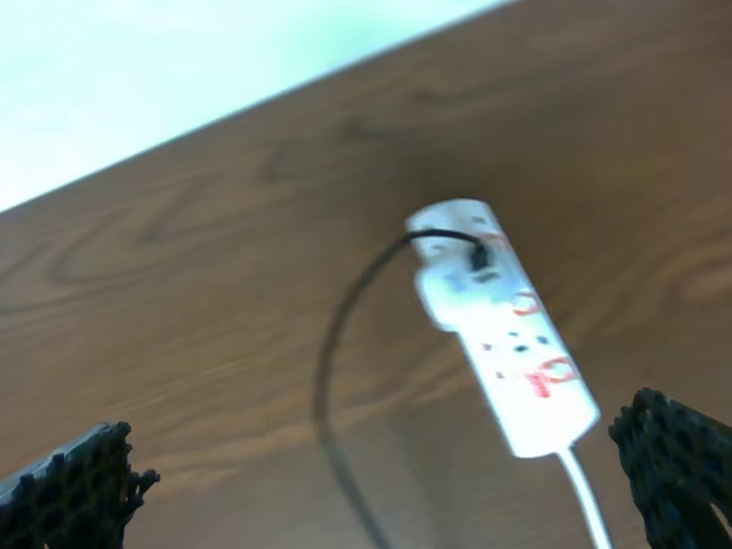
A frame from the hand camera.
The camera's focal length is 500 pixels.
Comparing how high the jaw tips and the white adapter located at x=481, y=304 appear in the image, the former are lower.
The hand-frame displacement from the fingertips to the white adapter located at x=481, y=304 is 8.7 centimetres to the right, 9.6 centimetres down and 24.1 centimetres forward.
